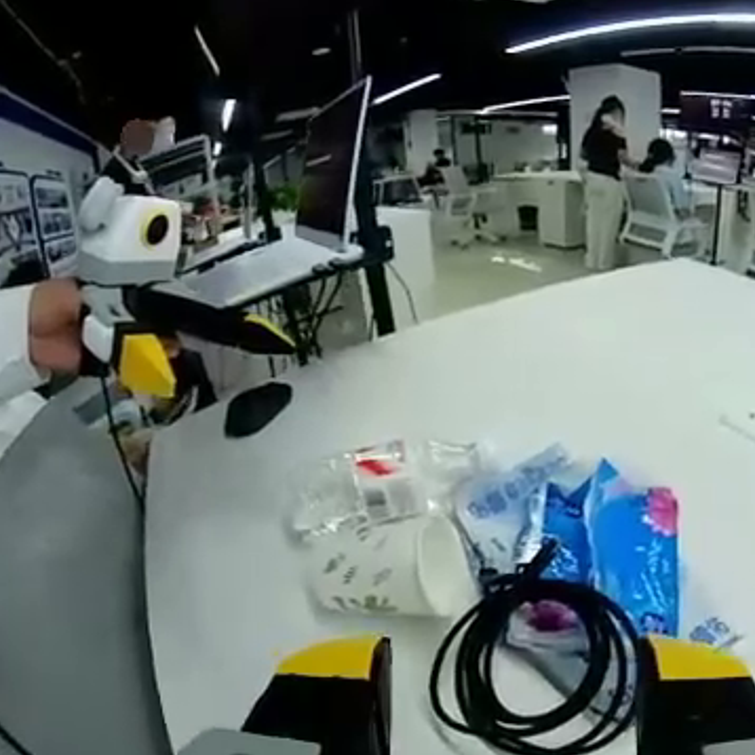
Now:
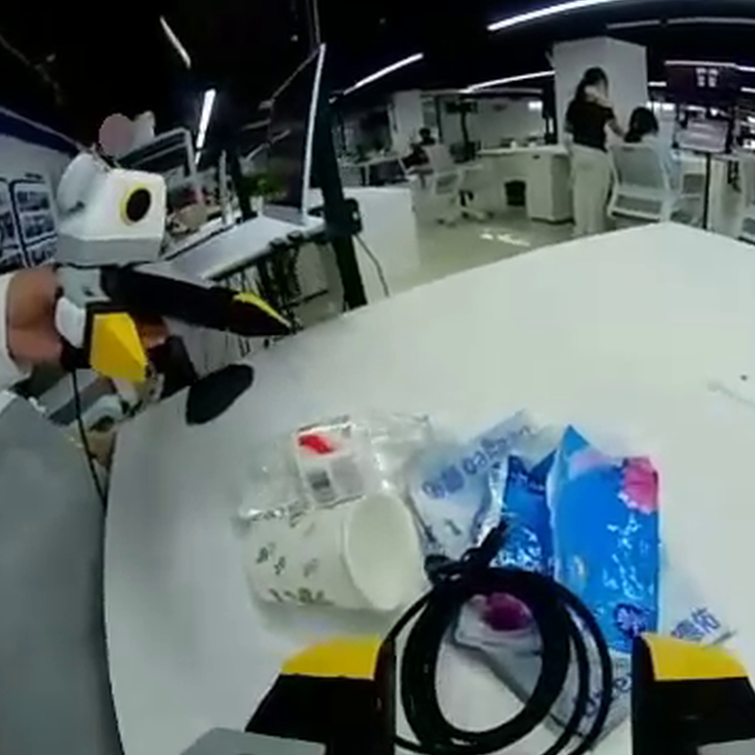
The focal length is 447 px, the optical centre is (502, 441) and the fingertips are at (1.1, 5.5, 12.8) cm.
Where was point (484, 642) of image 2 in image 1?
[532, 643]
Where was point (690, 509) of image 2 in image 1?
[706, 534]
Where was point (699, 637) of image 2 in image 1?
[711, 641]
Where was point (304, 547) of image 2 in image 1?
[375, 558]
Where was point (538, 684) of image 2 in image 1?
[585, 677]
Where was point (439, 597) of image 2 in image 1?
[490, 606]
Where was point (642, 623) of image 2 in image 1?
[664, 628]
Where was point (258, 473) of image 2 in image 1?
[309, 489]
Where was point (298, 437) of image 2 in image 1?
[355, 459]
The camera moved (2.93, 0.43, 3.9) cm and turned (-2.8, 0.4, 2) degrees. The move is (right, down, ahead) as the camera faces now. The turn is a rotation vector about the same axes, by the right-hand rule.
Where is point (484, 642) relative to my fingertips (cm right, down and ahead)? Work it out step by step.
Same point in image 1: (532, 643)
Lens distortion: too large to triangulate
Depth by eye: about 20.9 cm
Right of the camera: about -0.9 cm
Down from the camera: about 10.1 cm
Offset = (right, down, depth) - fingertips = (-0.9, 10.1, 20.9) - (1.1, 5.5, 12.8) = (-2.0, 4.6, 8.1) cm
Would the fingertips close on that exact spot? no
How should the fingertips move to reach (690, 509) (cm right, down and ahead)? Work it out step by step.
Same point in image 1: (706, 534)
Lens distortion: too large to triangulate
Depth by eye: about 28.7 cm
Right of the camera: about 13.0 cm
Down from the camera: about 4.7 cm
Offset = (right, down, depth) - fingertips = (13.0, 4.7, 28.7) - (1.1, 5.5, 12.8) = (11.9, -0.8, 15.9) cm
Would the fingertips close on that exact spot? no
